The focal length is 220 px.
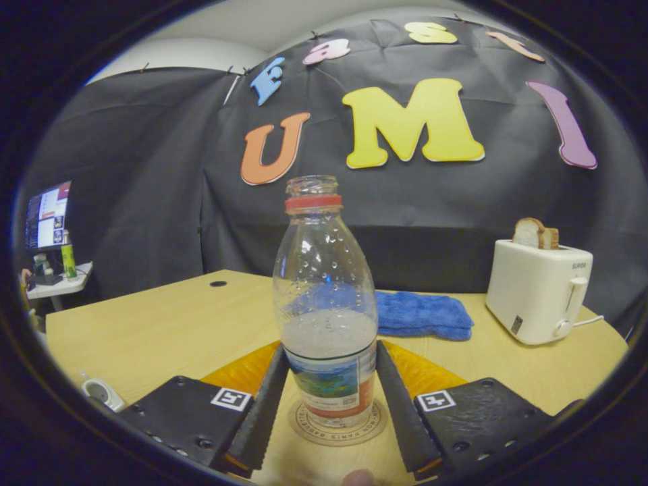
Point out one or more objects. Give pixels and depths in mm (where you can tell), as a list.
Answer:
- folded blue towel (425,314): 347 mm
- round coaster (307,424)
- boxy white toaster (536,291)
- clear plastic bottle (325,318)

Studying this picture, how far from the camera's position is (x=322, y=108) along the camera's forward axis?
0.600m

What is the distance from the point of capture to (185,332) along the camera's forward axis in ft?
1.046

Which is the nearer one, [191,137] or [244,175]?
[244,175]

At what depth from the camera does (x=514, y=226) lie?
1.123 ft

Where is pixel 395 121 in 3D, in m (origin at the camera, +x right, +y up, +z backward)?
(0.182, 0.367, -0.466)

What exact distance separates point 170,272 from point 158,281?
9.1cm

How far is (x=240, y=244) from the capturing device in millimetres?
841

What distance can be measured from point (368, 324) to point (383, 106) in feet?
2.050

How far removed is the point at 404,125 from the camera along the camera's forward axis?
1.489ft

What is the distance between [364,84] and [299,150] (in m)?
0.339

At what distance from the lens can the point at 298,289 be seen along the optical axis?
0.337 ft

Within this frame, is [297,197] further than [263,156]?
No

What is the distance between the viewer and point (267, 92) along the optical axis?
0.795 meters

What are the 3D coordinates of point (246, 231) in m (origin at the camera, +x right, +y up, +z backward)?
(-0.303, 0.050, -0.806)

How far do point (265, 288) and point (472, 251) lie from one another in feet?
1.815

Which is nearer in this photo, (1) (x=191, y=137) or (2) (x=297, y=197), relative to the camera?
(2) (x=297, y=197)

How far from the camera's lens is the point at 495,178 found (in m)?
0.349
